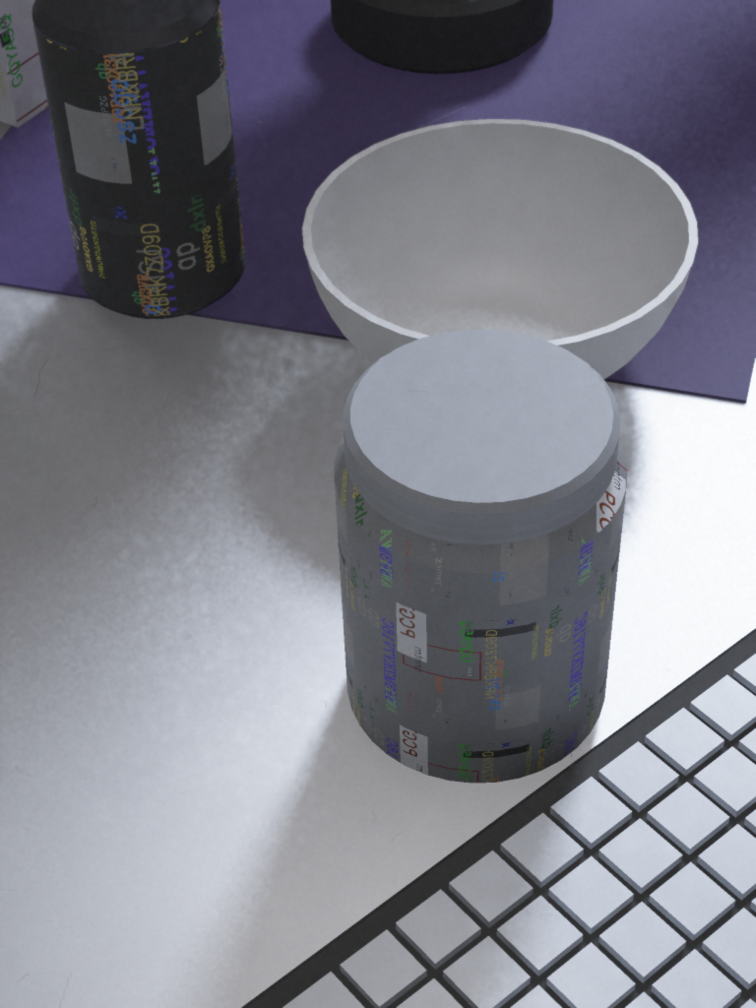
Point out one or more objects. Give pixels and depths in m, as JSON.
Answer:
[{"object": "can", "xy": [144, 150], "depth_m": 0.616}]

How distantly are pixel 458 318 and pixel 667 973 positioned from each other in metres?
0.291

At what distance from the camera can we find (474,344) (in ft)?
1.569

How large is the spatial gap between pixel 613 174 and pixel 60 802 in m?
0.314

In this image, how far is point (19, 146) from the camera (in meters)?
0.764

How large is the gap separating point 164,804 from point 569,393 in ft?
0.560

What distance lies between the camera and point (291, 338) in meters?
0.666

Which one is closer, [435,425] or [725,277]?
[435,425]

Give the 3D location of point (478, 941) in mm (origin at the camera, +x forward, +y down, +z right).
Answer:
(459, 116, 27)

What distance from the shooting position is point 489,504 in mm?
434

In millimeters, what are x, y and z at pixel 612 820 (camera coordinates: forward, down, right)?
(482, 88, 65)

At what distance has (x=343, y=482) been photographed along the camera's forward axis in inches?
18.36

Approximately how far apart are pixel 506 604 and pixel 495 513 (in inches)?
1.22

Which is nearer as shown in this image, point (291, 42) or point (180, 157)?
point (180, 157)

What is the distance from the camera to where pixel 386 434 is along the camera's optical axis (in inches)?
17.82

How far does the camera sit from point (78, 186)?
63.7 centimetres

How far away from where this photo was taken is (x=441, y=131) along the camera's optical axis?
0.662m

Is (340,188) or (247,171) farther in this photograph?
(247,171)
